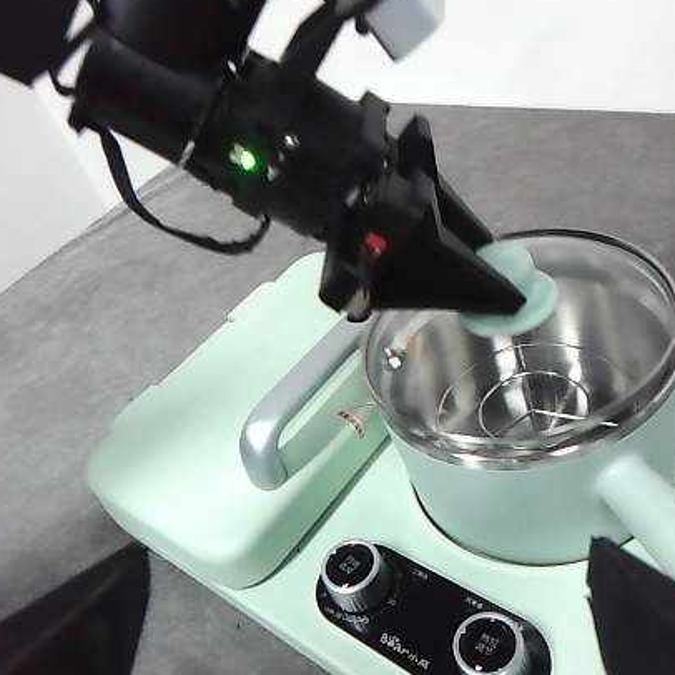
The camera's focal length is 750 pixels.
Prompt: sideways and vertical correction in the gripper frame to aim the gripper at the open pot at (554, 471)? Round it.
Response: right: 8 centimeters, down: 8 centimeters

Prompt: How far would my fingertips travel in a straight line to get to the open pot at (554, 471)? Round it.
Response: 22 centimeters

